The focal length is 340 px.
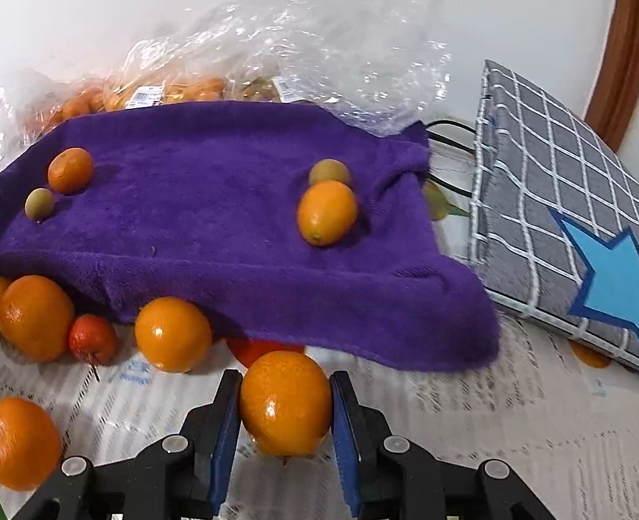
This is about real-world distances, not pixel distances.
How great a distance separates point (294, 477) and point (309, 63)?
32.1cm

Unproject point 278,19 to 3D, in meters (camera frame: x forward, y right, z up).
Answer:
(0.304, -0.036, 0.268)

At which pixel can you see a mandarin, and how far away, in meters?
(71,171), 0.204 meters

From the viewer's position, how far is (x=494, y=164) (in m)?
0.228

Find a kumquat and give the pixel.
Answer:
(327,212)

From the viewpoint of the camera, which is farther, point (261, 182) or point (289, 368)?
point (261, 182)

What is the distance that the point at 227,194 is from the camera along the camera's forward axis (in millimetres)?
220

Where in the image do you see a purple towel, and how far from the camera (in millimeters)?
(202, 228), 193 millimeters

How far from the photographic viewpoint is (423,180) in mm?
206

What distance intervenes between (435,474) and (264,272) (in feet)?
0.308

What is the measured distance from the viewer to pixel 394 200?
0.200 meters

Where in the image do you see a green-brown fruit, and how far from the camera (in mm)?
(39, 203), 184 mm

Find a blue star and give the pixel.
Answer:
[579,233]

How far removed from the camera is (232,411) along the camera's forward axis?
0.085 metres

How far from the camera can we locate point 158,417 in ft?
0.380

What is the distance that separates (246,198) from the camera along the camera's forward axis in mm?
217

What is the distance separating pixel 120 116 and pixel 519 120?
1.257 ft

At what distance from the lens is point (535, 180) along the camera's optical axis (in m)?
0.239

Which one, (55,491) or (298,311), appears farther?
(298,311)

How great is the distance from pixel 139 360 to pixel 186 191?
0.424 feet

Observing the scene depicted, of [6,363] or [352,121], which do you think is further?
[352,121]

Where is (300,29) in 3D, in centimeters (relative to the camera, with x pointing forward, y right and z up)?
(29.2, -1.2, 24.0)
